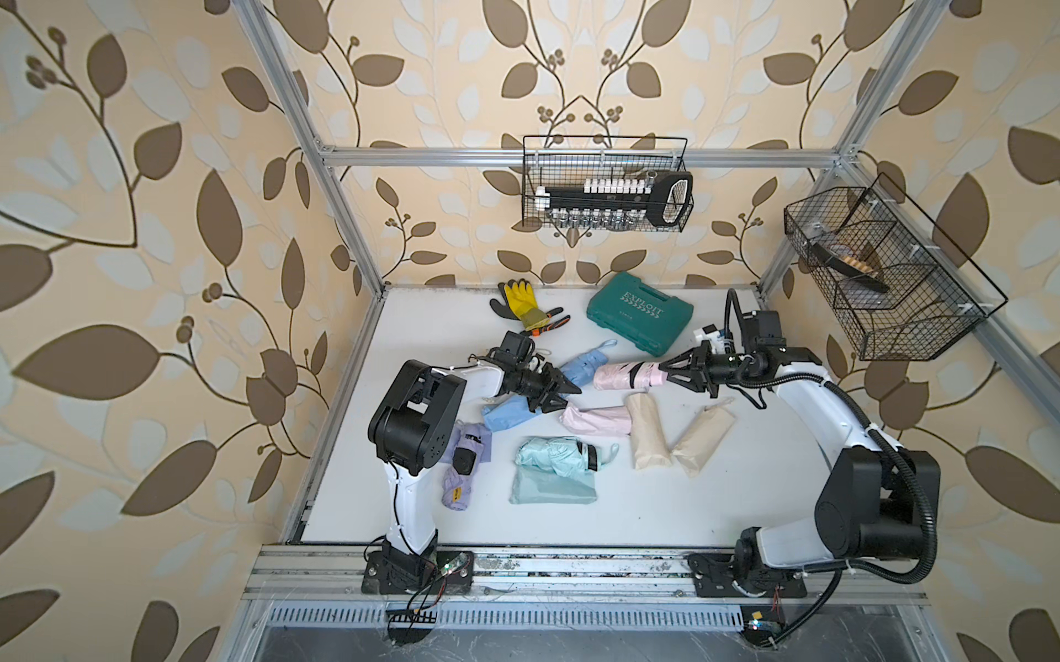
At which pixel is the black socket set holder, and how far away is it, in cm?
(662, 198), 85.3 cm
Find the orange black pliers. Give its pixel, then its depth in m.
(550, 314), 1.147 m
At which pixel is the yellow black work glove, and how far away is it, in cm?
(518, 302), 115.9 cm
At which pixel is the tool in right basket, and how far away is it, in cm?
(848, 266), 75.5 cm
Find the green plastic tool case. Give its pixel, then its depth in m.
(622, 305), 1.125 m
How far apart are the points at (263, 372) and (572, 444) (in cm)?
63.1
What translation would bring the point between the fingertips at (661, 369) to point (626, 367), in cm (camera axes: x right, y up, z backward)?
-6.2, 0.1, -3.8
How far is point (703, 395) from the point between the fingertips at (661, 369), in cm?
9.4
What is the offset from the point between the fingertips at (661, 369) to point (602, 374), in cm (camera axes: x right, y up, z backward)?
-11.2, -1.6, -5.4
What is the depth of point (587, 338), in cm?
111.6
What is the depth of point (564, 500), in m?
0.831
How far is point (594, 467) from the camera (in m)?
0.854
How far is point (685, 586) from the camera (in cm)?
74.8
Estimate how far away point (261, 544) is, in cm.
78.6
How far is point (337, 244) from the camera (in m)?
1.071
